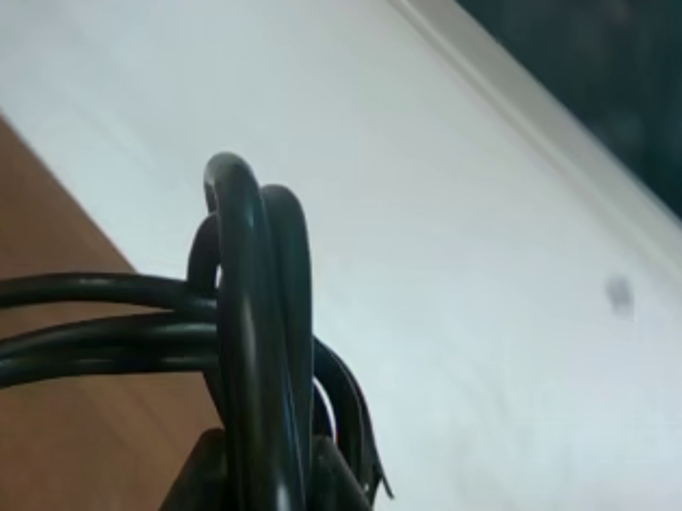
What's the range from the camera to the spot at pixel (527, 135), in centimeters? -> Close to 54.6 cm.
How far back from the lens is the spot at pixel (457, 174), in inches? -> It's 22.5 in away.
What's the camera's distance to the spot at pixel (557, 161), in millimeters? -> It's about 544 mm away.
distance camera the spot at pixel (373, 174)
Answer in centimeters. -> Close to 59.4 cm.
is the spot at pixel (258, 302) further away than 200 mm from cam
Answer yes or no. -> no
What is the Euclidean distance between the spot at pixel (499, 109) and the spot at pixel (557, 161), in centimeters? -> I get 5.9 cm.
